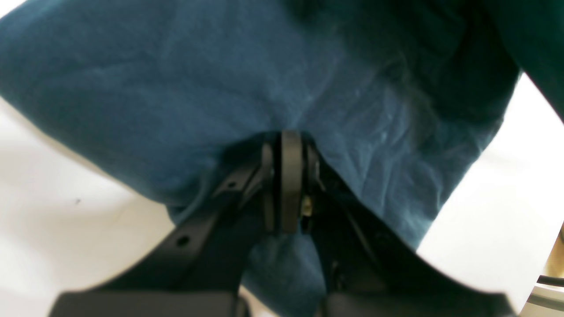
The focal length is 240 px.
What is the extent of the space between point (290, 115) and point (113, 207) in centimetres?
8.9

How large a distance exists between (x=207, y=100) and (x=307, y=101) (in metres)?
0.05

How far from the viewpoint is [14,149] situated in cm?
9.2

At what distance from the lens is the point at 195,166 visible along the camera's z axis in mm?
106

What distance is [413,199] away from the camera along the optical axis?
141 millimetres

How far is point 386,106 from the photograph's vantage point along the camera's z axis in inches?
5.51

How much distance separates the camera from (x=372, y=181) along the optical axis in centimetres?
13.5

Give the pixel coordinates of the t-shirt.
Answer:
[176,97]

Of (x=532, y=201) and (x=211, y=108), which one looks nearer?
(x=211, y=108)

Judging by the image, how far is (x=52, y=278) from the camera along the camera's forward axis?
0.306 feet

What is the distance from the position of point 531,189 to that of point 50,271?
28.5 centimetres

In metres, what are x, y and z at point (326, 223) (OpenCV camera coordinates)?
(0.014, 0.022, 0.084)

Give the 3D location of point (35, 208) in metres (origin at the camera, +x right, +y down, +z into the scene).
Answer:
(-0.099, 0.019, 0.093)

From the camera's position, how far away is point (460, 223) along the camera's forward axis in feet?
0.52

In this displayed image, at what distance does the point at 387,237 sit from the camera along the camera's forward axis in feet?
0.21

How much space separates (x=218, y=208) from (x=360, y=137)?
91mm

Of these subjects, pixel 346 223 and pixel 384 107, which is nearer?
pixel 346 223

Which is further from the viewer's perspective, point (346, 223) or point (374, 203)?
point (374, 203)
